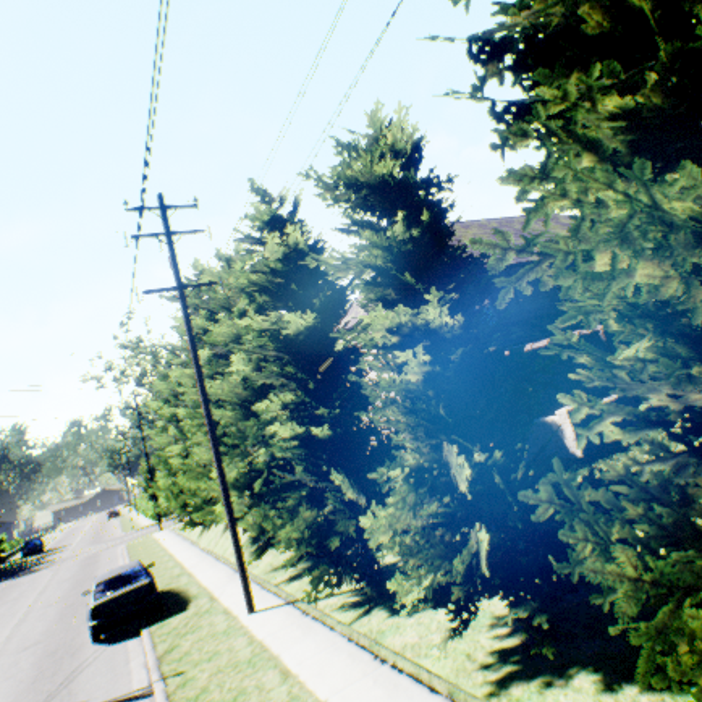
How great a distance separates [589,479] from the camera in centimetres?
796

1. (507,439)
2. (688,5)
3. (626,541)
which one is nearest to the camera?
(688,5)

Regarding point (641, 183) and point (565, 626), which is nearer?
point (641, 183)

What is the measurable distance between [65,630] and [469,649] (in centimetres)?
1716

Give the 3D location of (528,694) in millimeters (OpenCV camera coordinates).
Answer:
(2335, 4405, 7016)

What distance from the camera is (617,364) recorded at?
14.9 ft

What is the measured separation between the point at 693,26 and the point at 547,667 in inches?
313

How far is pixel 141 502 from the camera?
78.8m

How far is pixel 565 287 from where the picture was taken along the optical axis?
14.4 feet

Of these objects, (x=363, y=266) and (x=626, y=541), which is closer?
(x=626, y=541)

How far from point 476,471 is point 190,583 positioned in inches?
635

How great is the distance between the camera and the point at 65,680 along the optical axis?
568 inches

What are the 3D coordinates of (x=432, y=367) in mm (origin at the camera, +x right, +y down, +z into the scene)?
(1261, 222, 7780)

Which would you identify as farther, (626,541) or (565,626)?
(565,626)

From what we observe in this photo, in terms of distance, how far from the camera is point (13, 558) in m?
69.5

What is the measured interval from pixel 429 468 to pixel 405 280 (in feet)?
9.40

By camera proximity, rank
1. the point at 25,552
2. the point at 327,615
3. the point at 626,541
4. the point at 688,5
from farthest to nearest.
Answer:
the point at 25,552 > the point at 327,615 > the point at 626,541 > the point at 688,5

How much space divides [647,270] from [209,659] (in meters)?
12.2

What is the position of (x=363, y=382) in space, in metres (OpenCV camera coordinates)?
(0.24, 0.48, 8.72)

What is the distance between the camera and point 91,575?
3257cm

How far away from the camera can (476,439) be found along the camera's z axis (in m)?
8.03

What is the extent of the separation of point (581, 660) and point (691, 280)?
20.4ft

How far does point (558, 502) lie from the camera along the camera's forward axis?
427 centimetres
